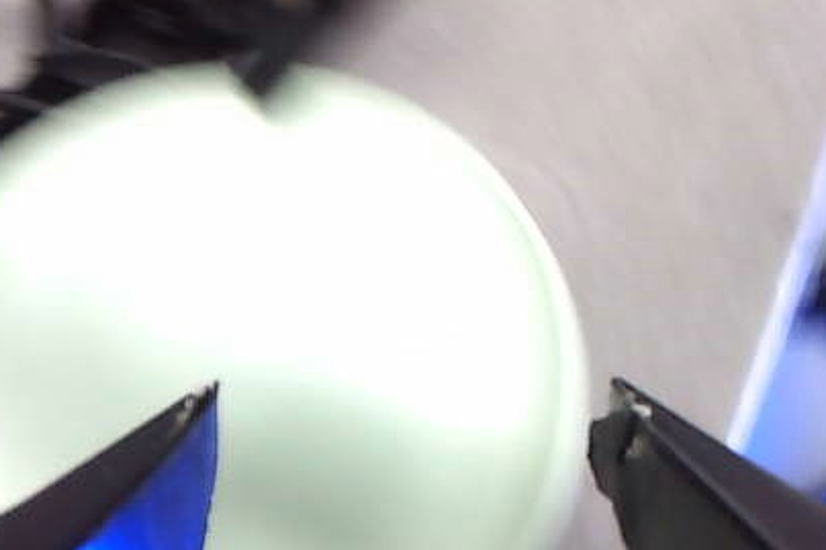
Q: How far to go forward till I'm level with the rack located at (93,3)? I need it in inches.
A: ~14 in
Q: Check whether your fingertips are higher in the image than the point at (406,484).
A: yes
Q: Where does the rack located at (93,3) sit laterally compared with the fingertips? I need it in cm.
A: 16 cm to the left
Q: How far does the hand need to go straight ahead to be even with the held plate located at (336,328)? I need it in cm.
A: ~15 cm
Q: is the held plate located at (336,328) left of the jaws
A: yes
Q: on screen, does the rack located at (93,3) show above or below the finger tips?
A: above
